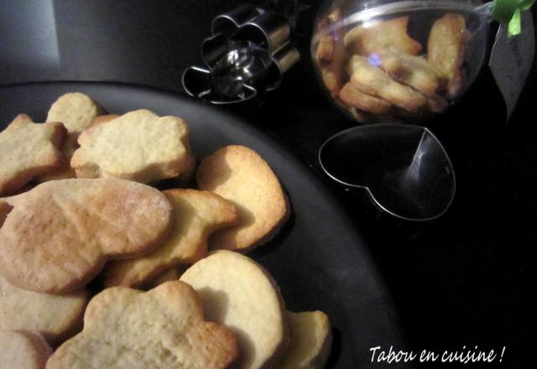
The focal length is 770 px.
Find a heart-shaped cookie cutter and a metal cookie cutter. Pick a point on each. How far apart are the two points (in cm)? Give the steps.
Heart-shaped cookie cutter: pixel (393, 168), depth ≈ 32.3 cm
Metal cookie cutter: pixel (242, 57), depth ≈ 37.0 cm
Offset across the image ≈ 8.4 cm
Depth offset = 37.0 - 32.3 = 4.7 cm
Straight-line distance = sqrt(offset across the image^2 + depth offset^2) = sqrt(8.4^2 + 4.7^2) = 9.6 cm
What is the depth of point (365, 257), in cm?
26.4
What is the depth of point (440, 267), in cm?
29.8
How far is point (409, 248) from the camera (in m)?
0.30
